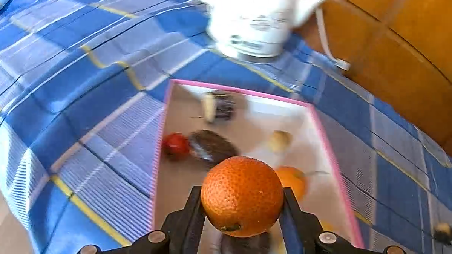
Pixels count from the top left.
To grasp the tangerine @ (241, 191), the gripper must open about 3.8 centimetres.
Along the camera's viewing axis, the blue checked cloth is 23.5 centimetres out.
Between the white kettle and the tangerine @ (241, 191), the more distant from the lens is the white kettle.
